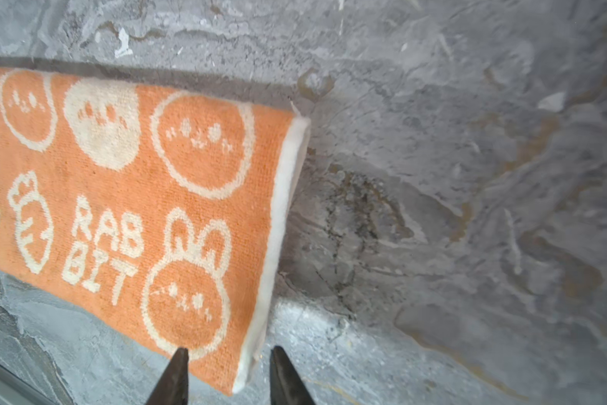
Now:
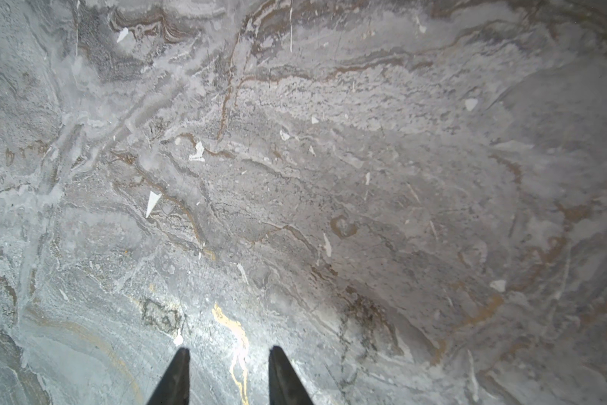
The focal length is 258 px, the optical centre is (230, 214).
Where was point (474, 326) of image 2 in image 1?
[514, 173]
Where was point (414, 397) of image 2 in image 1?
[430, 285]
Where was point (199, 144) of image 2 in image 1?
[121, 32]
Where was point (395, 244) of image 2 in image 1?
[389, 86]
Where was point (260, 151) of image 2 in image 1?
[193, 14]
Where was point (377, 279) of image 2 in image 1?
[369, 145]
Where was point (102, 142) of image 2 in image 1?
hidden
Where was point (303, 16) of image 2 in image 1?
out of view
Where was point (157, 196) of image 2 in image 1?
hidden
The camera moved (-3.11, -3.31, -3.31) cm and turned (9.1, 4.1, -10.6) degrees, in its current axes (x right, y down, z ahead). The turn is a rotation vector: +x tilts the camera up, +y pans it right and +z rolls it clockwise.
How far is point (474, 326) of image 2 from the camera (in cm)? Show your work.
Same point in image 1: (514, 173)
Lens distortion: small, but non-square pixels can throw off triangulation
Estimated depth ≈ 12.8 cm
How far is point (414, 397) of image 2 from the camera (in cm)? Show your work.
Same point in image 1: (430, 285)
Lens distortion: small, but non-square pixels can throw off triangulation
Estimated depth ≈ 13.5 cm
